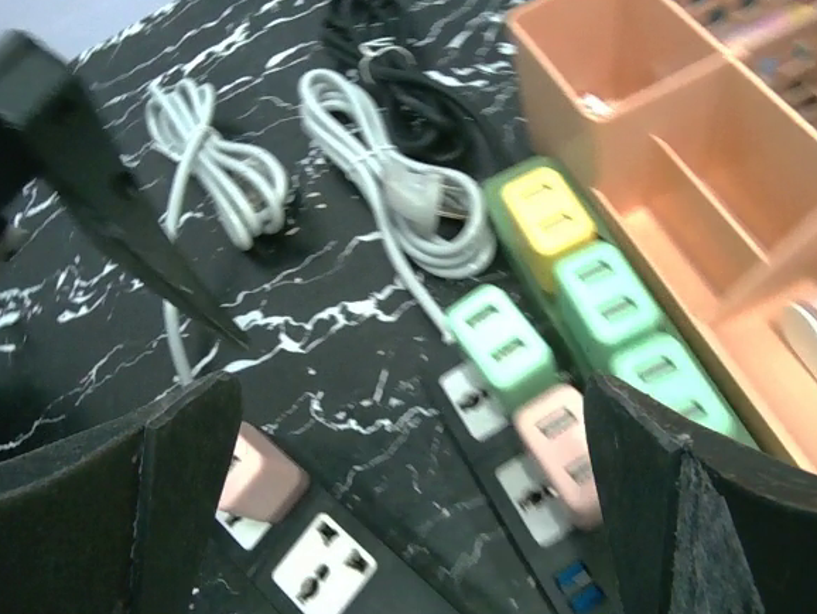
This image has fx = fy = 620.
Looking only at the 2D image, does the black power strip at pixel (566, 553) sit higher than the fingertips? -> no
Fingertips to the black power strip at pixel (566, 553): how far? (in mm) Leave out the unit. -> 124
